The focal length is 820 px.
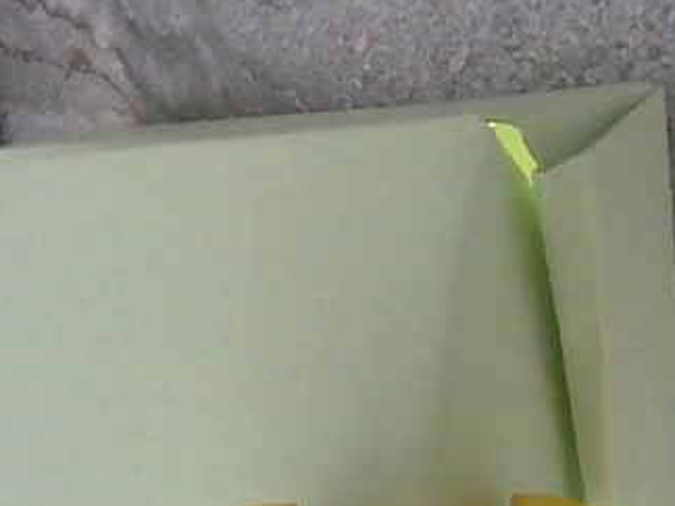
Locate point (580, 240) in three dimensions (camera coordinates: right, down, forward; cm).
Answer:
(3.0, -0.2, 9.9)

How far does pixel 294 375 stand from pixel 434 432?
0.021m

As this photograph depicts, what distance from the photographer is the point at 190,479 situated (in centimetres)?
11.4

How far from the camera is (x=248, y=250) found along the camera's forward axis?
11.6cm

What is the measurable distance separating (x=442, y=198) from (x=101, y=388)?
0.062 meters

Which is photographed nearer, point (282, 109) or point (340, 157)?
point (340, 157)

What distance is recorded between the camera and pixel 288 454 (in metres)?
0.105

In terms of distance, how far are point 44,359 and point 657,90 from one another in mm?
105

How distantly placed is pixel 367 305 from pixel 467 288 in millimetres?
13

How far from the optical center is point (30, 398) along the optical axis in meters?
0.136

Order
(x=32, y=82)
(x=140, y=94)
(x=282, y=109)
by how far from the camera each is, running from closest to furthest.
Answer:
(x=282, y=109)
(x=140, y=94)
(x=32, y=82)

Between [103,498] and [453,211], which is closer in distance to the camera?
[453,211]

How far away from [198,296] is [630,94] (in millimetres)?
70

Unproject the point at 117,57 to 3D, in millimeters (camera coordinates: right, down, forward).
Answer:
(-57, -51, 215)

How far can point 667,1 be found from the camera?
11.5 centimetres

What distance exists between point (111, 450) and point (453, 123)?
0.228 ft

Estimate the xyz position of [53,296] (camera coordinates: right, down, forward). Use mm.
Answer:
(-47, 7, 138)

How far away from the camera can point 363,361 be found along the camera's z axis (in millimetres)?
102

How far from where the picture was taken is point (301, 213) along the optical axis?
0.367ft

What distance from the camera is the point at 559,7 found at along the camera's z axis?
12.7 centimetres

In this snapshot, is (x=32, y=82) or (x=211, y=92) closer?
(x=211, y=92)

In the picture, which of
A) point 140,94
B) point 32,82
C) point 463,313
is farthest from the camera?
point 32,82

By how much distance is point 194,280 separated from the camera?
0.120 m
